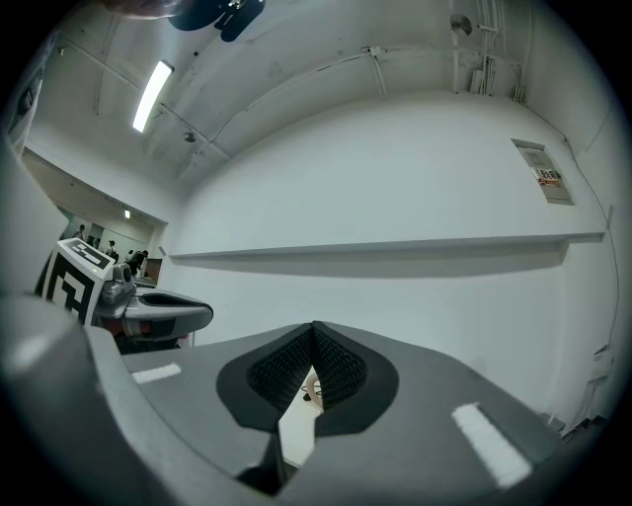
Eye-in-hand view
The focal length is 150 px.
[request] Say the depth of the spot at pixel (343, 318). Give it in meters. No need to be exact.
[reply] It's roughly 0.77 meters from the lens.
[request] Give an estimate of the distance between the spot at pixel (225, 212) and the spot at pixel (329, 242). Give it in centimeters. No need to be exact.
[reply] That's roughly 124 centimeters.
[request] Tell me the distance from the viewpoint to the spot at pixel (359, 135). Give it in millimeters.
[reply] Estimated at 922 millimeters.
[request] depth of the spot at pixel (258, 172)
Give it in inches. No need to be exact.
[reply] Roughly 53 inches.
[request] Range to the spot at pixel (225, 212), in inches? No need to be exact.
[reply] Depth: 55 inches.
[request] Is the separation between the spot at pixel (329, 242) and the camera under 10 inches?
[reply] no
